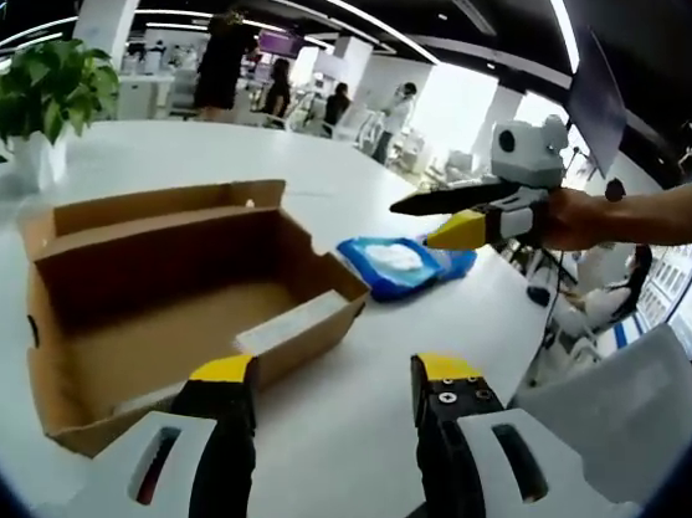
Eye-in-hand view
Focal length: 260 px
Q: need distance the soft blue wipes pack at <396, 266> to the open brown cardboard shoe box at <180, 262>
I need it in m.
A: 0.292m
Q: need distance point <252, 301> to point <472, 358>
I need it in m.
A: 0.319m
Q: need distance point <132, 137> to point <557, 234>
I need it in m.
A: 0.971m
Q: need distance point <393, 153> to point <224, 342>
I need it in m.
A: 4.599m
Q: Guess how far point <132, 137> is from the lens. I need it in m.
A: 0.525m
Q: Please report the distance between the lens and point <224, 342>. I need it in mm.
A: 236mm
